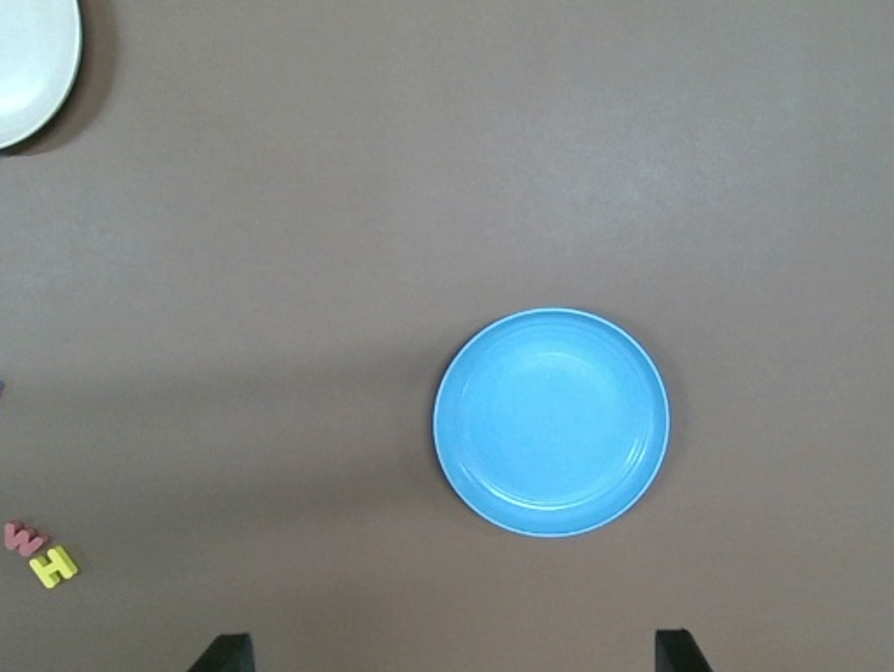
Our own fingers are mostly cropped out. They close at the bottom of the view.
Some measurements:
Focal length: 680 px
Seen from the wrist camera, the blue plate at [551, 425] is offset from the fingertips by 58 mm to the right.
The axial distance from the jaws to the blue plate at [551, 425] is 425 mm.
